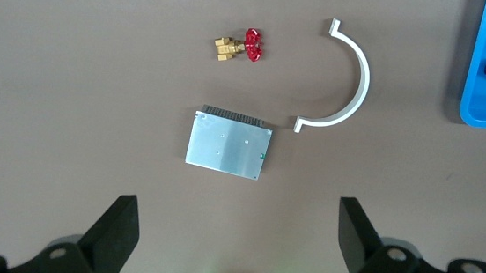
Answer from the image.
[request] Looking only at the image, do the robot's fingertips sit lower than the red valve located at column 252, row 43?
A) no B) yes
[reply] B) yes
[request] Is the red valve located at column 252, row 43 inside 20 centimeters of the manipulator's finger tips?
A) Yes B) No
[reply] B) No
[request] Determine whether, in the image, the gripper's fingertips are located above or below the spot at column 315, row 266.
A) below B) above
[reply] B) above
